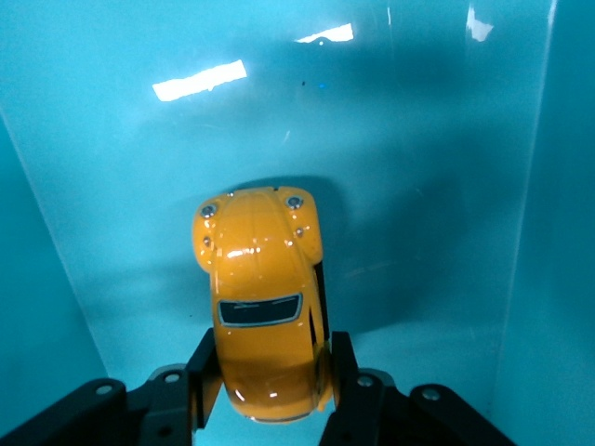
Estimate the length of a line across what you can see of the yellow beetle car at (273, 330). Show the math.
Actual span ≈ 8.8 cm
Edge pixels: (248, 189), (289, 420)
Span in the image = √((289 - 248)² + (420 - 189)²) = 235 px
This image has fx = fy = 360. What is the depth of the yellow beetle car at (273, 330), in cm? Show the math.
Distance = focal length × actual span / span in the image = 360 × 8.8 / 235 = 13.5 cm
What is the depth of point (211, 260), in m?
0.132
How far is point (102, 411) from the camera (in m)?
0.101
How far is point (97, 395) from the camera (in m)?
0.105
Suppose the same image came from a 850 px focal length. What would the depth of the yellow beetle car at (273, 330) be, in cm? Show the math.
Distance = focal length × actual span / span in the image = 850 × 8.8 / 235 = 31.8 cm
